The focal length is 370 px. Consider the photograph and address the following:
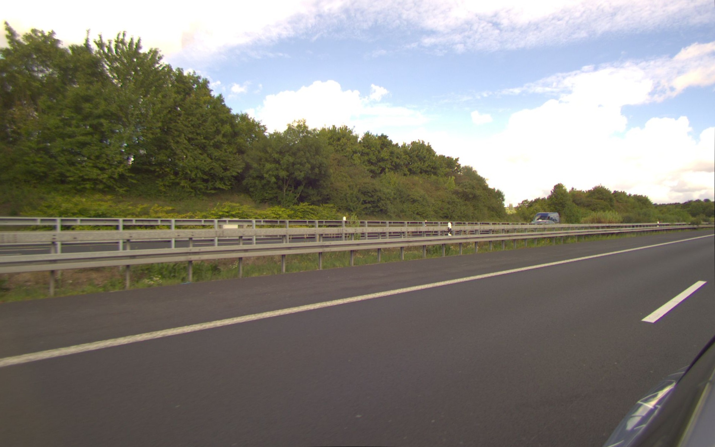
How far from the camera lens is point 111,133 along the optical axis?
2636 centimetres

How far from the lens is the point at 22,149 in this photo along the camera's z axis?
83.3 ft

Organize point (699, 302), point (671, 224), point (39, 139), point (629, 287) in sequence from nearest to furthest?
point (699, 302) < point (629, 287) < point (39, 139) < point (671, 224)

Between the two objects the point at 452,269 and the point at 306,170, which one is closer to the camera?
the point at 452,269

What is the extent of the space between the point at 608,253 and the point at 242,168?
29.2 metres

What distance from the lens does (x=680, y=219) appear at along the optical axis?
5011 cm

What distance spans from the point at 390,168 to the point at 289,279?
44817 mm

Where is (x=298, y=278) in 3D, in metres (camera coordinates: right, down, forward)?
(-1.32, 1.39, 9.06)

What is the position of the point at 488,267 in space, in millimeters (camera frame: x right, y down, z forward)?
(4188, 1425, 11384)

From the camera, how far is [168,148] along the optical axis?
3107cm

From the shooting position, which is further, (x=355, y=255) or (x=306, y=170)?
(x=306, y=170)

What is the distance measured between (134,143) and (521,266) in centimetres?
2882

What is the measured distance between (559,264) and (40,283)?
45.9 ft

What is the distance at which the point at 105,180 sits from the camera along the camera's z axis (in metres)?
27.5

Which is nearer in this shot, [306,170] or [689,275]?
[689,275]

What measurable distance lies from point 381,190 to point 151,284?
116ft

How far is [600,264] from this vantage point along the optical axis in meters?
12.3

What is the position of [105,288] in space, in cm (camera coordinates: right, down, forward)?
(-531, 142, 794)

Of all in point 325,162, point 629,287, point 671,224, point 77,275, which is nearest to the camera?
point 629,287

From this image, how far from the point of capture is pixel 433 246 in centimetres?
1619

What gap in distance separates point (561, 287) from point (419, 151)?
5322 cm

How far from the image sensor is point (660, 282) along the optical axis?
8.97 m

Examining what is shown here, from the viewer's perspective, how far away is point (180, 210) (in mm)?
29094
